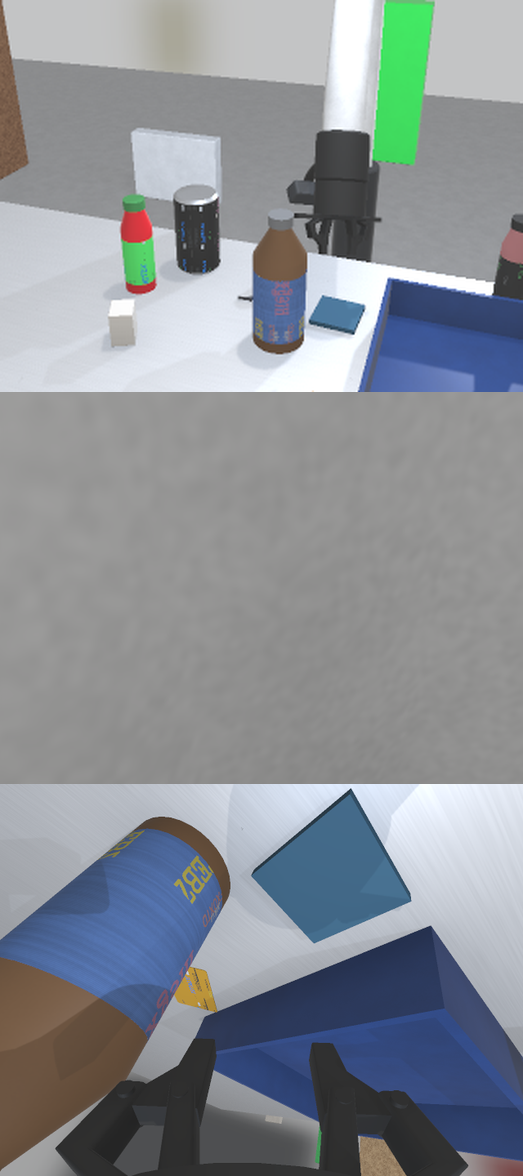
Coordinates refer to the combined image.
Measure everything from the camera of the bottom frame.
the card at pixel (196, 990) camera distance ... 29 centimetres
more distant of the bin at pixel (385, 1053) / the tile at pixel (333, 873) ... the bin
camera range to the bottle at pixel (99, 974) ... 9 centimetres
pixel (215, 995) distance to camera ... 29 centimetres
